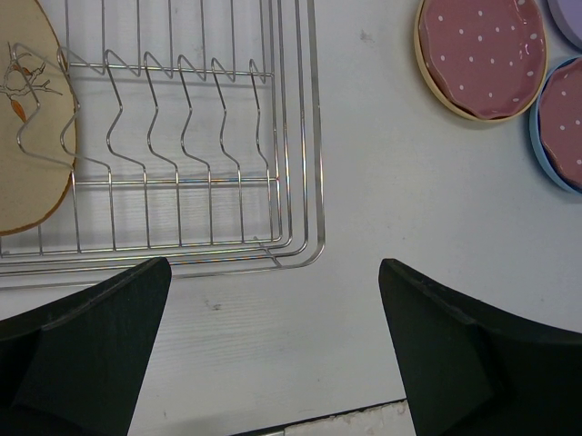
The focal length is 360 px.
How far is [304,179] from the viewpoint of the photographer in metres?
0.394

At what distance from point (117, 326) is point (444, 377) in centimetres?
9.2

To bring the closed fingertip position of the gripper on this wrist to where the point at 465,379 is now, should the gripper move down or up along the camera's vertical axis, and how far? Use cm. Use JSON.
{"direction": "down", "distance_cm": 1.8}

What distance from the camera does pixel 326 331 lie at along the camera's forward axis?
1.316ft

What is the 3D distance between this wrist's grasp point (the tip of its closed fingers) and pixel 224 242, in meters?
0.230

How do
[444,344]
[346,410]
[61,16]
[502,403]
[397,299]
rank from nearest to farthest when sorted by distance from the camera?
[502,403] < [444,344] < [397,299] < [61,16] < [346,410]

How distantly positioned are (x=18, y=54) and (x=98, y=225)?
0.502 feet

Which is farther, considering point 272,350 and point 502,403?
point 272,350

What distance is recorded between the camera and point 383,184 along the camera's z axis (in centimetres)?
42.3

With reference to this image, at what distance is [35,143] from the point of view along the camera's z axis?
296 mm

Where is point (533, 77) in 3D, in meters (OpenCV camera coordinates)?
(0.320, -0.190, 0.456)

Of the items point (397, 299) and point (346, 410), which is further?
point (346, 410)

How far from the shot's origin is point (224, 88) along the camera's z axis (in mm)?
377

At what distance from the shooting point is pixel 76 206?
1.099 feet

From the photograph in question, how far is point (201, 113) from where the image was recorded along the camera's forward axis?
1.214 ft

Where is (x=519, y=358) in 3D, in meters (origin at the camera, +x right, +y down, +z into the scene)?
(0.040, 0.023, 0.060)

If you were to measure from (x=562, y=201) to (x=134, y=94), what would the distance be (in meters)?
0.565

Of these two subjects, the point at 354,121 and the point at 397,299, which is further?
the point at 354,121

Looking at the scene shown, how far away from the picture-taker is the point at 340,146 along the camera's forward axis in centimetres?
41.0

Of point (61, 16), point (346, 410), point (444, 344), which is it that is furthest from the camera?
point (346, 410)

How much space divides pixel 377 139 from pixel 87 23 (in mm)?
326

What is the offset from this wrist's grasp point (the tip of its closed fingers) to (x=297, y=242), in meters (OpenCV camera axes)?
(0.017, 0.005, 0.246)

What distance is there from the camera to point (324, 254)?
40.2 cm

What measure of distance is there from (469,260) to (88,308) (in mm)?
460

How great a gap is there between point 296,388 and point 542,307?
35.5cm

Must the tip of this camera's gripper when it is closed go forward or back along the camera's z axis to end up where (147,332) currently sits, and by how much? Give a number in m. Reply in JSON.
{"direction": "back", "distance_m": 0.022}

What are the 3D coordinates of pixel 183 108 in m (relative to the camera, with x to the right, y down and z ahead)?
(-0.107, -0.119, 0.365)
